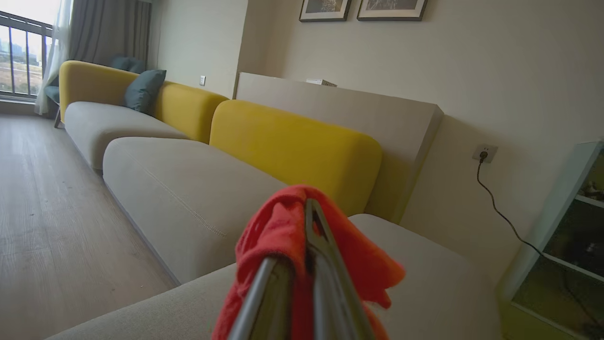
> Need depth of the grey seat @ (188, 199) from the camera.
27.6 in
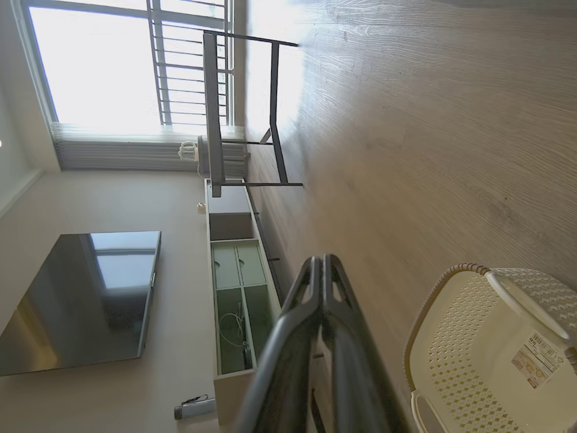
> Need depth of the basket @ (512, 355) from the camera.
17.6 in
